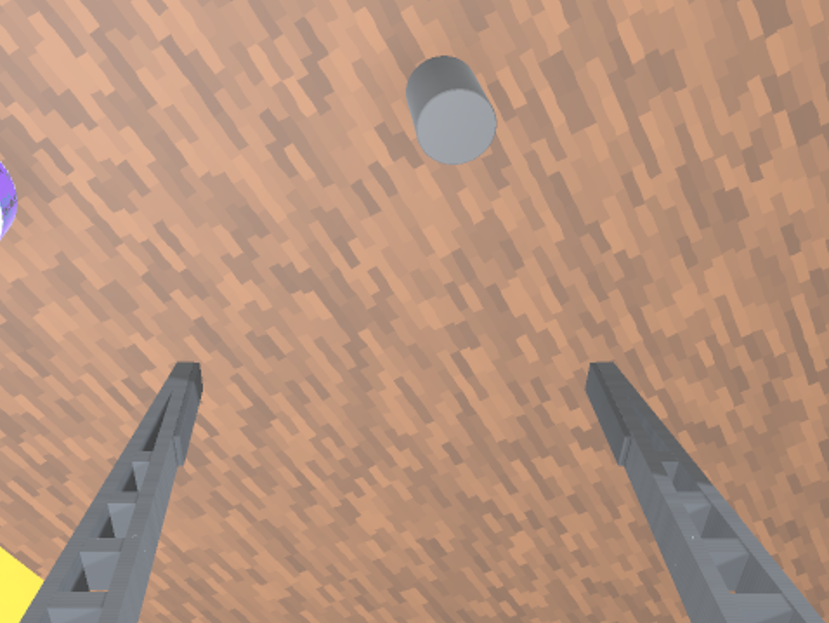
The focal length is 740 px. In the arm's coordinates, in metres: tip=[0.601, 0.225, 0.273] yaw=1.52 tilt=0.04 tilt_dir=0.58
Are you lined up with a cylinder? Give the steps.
Cylinder: at (450, 110)
Going straight down, the gripper lands at: (349, 7)
Offset right in the image ≈ 0.052 m
Offset up in the image ≈ -0.040 m
Image right, in the arm's axes = (cos(yaw), sin(yaw)) = (cos(1.52), sin(1.52)) = (0.051, 0.999)
Image up, in the arm's axes = (-sin(yaw), cos(yaw)) = (-0.999, 0.051)
Move = offset right * image right + offset up * image up = 0.052 * (0.051, 0.999) + (-0.040) * (-0.999, 0.051) = (0.043, 0.050) m
Target = tip + move = (0.601, 0.225) + (0.043, 0.050) = (0.644, 0.275) m
Length of the move = sqrt(0.043^2 + 0.050^2) = 0.066 m
Lined up (within 0.02 m)? 0.066 >= 0.02, so no
